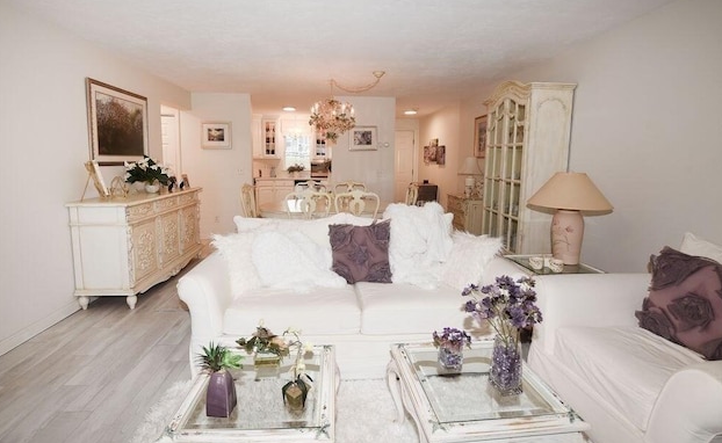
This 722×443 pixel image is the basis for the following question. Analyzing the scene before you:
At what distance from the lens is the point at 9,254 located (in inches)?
114

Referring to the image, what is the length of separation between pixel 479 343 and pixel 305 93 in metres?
5.30

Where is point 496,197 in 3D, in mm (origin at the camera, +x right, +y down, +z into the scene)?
(1531, -269, 4600)

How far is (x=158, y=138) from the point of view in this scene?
5401 mm

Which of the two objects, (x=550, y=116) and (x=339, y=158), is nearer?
(x=550, y=116)

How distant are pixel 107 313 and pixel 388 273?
8.33 feet

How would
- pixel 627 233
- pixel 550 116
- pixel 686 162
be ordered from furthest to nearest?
pixel 550 116 → pixel 627 233 → pixel 686 162

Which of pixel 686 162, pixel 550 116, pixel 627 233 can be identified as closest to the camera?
pixel 686 162

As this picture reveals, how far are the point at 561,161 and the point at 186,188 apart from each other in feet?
14.3

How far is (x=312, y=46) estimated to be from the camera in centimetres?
382

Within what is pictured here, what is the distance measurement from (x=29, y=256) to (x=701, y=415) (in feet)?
13.2

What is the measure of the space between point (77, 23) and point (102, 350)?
2.57m

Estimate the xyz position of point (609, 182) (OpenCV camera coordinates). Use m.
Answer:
(2.06, -0.32, 3.36)

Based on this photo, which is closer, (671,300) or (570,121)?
(671,300)

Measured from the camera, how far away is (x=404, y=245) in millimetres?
2924

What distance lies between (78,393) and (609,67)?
4.42m

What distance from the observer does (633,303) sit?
2234 millimetres

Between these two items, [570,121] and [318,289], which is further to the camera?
[570,121]

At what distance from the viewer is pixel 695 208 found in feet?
8.43

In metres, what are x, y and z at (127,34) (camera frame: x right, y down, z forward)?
(-2.01, -1.61, 3.51)

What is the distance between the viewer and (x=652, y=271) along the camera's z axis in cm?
220

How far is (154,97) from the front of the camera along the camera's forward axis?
5247 millimetres

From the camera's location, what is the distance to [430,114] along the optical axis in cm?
953
